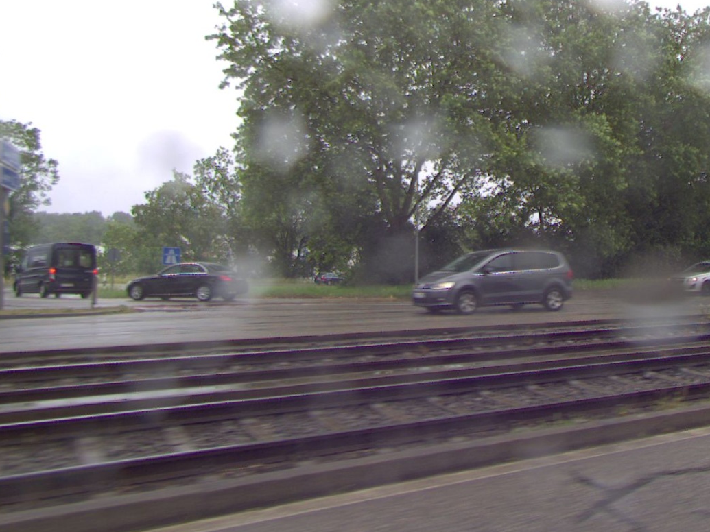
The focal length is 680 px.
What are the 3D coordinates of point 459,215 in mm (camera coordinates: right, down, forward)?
(5962, -2727, 37694)

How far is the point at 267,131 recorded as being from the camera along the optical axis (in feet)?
108

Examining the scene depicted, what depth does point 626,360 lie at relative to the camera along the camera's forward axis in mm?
8733

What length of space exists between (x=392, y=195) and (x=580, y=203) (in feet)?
32.4

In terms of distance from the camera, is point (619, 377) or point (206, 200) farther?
point (206, 200)

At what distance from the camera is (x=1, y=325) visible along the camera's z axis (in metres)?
14.4

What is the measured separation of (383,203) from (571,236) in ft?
37.3

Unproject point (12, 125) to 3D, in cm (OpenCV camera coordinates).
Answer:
(-2970, -1181, 6244)

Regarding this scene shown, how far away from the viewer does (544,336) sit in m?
11.9

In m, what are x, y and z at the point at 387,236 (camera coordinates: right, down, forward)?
(1.67, -1.44, 34.20)

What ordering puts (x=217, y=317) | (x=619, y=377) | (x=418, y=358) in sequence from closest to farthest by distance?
(x=619, y=377)
(x=418, y=358)
(x=217, y=317)

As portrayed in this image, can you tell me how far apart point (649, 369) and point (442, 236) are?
2854 centimetres

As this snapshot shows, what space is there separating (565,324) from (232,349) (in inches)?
257

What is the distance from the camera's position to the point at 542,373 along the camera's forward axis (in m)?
8.12

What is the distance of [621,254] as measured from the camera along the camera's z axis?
3874 centimetres

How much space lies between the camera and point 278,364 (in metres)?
9.37

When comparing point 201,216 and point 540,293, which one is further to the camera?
point 201,216

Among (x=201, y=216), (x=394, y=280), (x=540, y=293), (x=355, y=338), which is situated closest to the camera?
(x=355, y=338)

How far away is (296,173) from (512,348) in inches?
892

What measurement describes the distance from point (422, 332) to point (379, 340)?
1496 millimetres

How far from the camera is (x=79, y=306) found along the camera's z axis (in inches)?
742

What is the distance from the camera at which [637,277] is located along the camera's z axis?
33.2 m

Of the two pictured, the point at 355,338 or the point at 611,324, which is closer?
the point at 355,338
